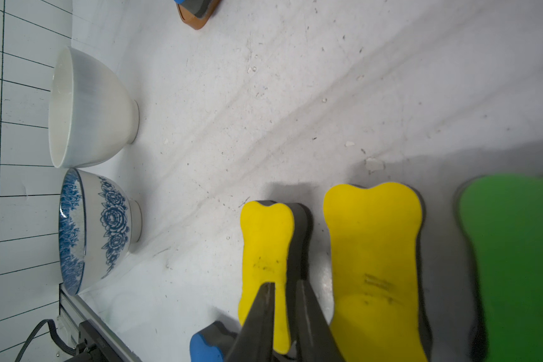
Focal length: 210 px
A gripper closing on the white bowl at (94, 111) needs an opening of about 11.3 centimetres.
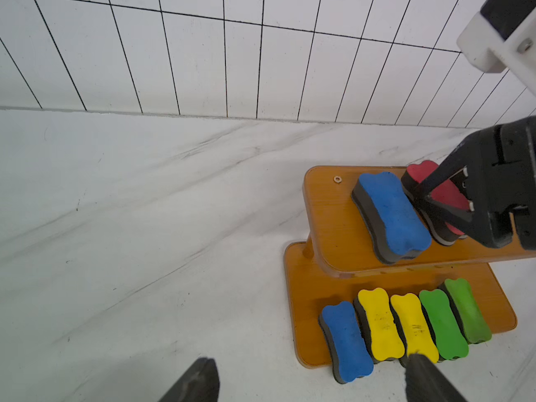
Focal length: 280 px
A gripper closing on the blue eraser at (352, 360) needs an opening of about 3.5 centimetres.
